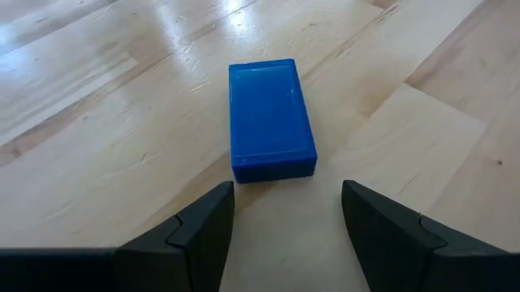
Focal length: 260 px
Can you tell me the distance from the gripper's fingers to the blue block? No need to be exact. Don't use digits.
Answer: Thirty-three millimetres.
